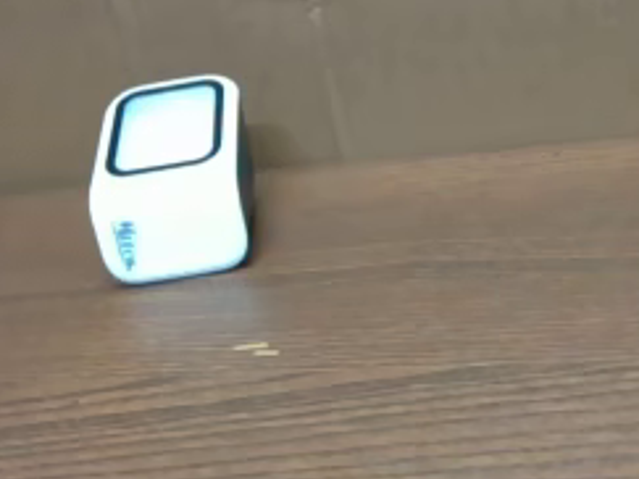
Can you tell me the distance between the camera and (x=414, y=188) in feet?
1.934

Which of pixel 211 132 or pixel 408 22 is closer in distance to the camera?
pixel 211 132

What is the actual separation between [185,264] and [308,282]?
0.080m

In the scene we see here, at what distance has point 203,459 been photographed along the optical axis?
382mm

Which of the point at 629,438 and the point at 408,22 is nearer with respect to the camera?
the point at 629,438

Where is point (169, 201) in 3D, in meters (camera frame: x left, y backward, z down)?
(0.086, -0.511, -0.022)

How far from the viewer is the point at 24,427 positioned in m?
0.431

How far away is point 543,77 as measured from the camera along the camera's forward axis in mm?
586

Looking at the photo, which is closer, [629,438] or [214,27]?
[629,438]

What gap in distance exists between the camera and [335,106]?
2.081 feet

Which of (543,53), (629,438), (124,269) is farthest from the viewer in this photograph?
(543,53)

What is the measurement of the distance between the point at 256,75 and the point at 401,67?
0.355 ft

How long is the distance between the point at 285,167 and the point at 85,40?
17.5 centimetres

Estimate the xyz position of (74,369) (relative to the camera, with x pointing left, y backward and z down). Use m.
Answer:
(0.128, -0.469, 0.069)

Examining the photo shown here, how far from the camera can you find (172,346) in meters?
0.471

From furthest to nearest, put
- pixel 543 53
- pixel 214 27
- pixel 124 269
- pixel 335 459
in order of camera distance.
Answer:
pixel 214 27, pixel 543 53, pixel 124 269, pixel 335 459

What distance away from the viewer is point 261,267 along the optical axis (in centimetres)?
53.1

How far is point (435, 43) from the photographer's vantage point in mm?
593

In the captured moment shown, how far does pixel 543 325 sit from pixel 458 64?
0.802ft

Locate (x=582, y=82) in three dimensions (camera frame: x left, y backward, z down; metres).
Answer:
(-0.184, -0.581, -0.109)

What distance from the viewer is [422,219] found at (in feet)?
1.782

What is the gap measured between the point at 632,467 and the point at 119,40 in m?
0.485

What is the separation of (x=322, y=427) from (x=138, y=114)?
0.273 metres
